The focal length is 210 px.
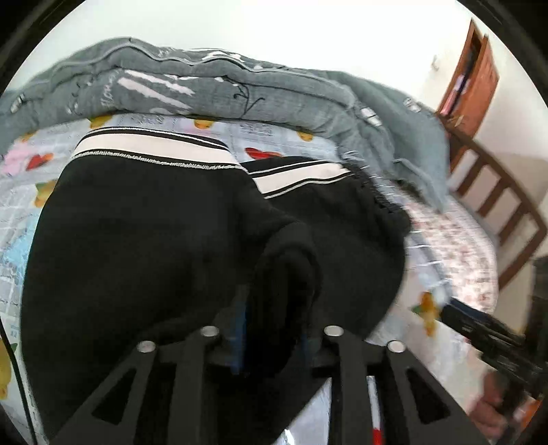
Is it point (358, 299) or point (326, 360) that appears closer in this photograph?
point (326, 360)

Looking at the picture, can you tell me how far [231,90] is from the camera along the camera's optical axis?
35.5 cm

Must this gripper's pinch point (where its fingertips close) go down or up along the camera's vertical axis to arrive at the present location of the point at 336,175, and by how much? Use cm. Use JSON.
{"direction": "up", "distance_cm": 12.4}

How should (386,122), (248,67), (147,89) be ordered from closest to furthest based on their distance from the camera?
1. (147,89)
2. (248,67)
3. (386,122)

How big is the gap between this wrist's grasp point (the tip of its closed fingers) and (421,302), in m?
0.217

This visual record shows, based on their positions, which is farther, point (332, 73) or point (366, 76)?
point (366, 76)

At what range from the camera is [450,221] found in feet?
1.548

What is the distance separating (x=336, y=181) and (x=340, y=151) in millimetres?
274

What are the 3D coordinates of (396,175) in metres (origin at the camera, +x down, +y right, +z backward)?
(-0.181, 0.364, -0.517)

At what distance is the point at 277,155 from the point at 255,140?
0.206ft

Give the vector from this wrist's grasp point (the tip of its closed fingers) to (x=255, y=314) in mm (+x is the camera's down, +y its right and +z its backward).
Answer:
(1, -7, 35)

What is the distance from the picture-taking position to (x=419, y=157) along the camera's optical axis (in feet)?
1.510

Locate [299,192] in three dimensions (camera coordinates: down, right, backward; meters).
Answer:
(-0.056, 0.036, -0.255)

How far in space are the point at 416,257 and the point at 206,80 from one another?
512 millimetres

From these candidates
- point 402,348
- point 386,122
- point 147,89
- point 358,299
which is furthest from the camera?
point 386,122

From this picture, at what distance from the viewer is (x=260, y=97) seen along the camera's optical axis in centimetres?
38.1

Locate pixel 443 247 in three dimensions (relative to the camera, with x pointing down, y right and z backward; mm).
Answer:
(20, 375, -346)

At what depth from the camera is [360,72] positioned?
623 mm

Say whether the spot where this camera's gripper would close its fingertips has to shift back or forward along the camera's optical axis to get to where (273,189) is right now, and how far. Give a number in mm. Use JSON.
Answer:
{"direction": "forward", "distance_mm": 120}

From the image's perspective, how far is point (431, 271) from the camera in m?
0.265

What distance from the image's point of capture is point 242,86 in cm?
36.4

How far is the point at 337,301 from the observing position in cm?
17.7

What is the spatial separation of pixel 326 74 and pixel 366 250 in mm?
679

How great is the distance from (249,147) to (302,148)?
13.9 centimetres

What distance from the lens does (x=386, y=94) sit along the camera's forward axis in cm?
52.3

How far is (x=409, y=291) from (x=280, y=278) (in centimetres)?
21.9

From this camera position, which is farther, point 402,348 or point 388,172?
point 388,172
